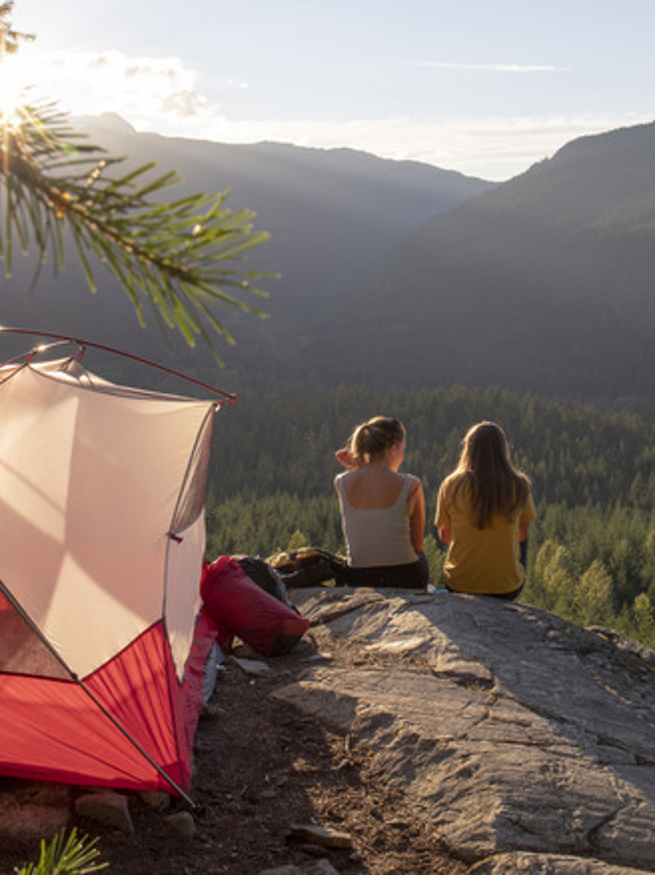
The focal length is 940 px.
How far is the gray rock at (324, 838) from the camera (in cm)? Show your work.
Edge pixels: (289, 829), (353, 842)
Real size ~ 31.1 cm
Size in pixels = sqrt((353 - 289)**2 + (842 - 829)**2) = 65 px
Depth = focal length * real size / size in pixels = 940 * 31.1 / 65 = 449.8 cm
